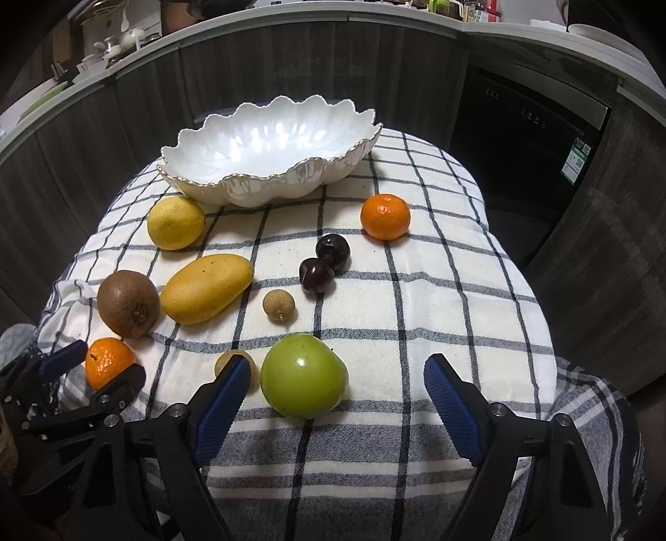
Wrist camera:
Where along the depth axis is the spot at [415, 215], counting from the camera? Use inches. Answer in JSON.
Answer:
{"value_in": 10.3}
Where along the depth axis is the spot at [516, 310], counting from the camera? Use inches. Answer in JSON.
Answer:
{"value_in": 7.5}
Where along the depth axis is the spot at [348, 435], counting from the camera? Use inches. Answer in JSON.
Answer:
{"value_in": 5.4}
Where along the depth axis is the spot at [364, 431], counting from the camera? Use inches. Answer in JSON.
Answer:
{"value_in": 5.5}
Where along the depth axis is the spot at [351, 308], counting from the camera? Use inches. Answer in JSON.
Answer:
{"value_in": 7.6}
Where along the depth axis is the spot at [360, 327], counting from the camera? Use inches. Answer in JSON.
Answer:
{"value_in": 7.2}
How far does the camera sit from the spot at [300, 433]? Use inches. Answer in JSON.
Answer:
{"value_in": 5.4}
